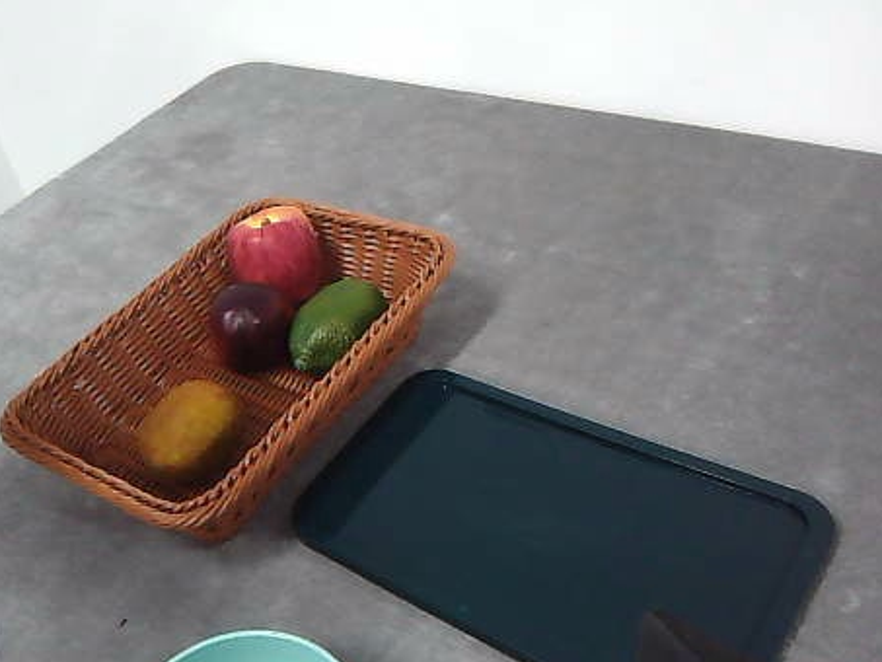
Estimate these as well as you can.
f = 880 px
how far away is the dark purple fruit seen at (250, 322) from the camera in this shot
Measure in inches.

I'd say 23.1in.

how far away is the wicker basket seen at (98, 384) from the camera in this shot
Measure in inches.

I'd say 24.0in.

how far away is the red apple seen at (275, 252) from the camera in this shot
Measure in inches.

I'd say 24.4in.

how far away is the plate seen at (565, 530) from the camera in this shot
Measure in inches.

I'd say 19.4in.

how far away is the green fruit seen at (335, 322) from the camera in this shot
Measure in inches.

I'd say 22.6in.

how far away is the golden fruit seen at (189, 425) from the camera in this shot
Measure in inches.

I'd say 20.9in.

